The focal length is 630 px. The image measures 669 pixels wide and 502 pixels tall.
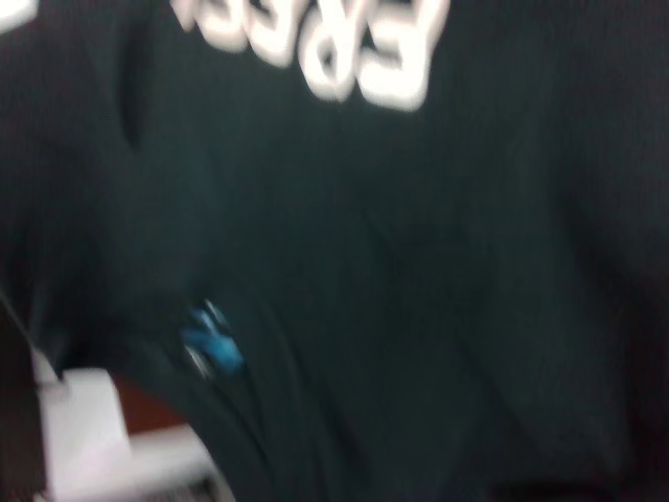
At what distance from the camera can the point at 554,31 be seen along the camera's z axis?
0.220 meters

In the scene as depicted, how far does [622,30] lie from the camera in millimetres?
206

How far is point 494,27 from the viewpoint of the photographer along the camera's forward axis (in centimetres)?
23.2
